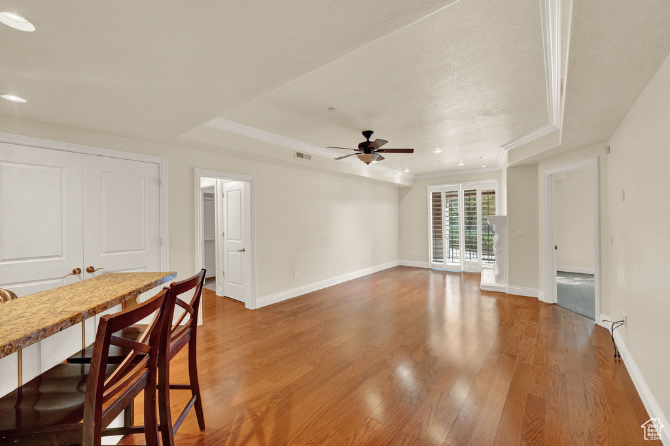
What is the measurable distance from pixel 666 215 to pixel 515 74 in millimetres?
1541

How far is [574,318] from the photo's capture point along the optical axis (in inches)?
156

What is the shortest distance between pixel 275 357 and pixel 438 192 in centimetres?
648

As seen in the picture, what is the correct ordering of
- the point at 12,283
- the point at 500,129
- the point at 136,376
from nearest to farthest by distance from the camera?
1. the point at 136,376
2. the point at 12,283
3. the point at 500,129

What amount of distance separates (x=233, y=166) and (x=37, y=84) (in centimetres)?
234

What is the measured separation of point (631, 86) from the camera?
2.08m

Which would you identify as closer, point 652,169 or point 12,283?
point 652,169

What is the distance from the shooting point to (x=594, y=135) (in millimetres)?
3309

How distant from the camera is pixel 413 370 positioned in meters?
2.65

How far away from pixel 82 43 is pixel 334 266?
514cm

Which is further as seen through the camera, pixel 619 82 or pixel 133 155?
pixel 133 155

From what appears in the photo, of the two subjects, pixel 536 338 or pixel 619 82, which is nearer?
pixel 619 82

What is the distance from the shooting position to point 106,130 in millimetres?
2992

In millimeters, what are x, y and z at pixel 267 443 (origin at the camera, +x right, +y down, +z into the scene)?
(-417, 1366, 1810)

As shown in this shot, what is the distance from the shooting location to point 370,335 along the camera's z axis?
3.48 meters

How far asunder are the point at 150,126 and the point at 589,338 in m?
5.23

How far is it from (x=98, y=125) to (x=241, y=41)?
219 cm

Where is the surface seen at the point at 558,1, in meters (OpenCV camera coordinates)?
(1.26, -1.25, 1.64)

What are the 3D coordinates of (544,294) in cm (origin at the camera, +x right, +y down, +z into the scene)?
(340, 116, 472)

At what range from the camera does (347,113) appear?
344 centimetres

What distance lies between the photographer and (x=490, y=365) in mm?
2725

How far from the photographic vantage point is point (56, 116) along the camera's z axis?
2.58 metres

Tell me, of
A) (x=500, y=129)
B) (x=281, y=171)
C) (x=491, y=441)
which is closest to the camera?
(x=491, y=441)
